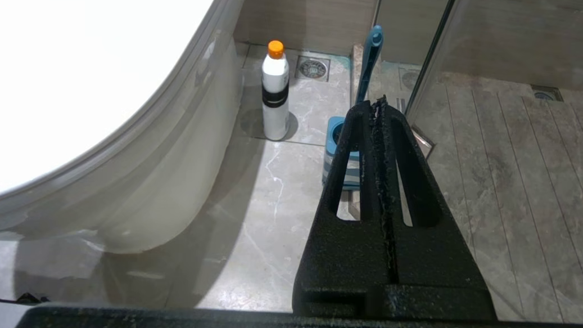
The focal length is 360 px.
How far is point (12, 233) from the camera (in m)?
0.39
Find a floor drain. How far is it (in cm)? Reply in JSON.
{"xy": [312, 67], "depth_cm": 112.1}
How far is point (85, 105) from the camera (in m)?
0.39
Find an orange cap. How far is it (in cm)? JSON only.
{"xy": [275, 47], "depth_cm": 77.0}
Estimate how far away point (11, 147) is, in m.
0.35
